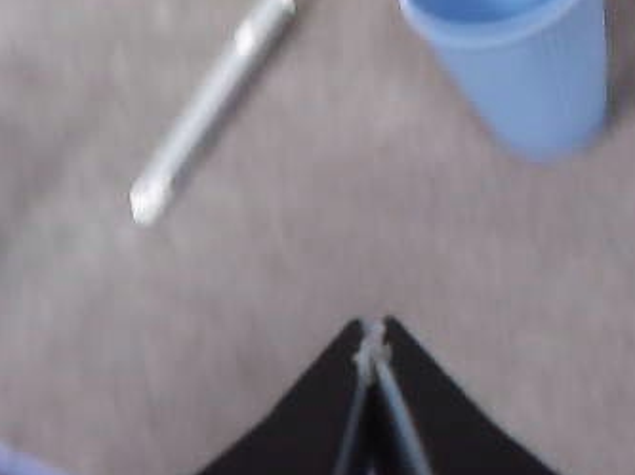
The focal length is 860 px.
side offset the cup brush at (260, 10) (centimeters): left 6.7
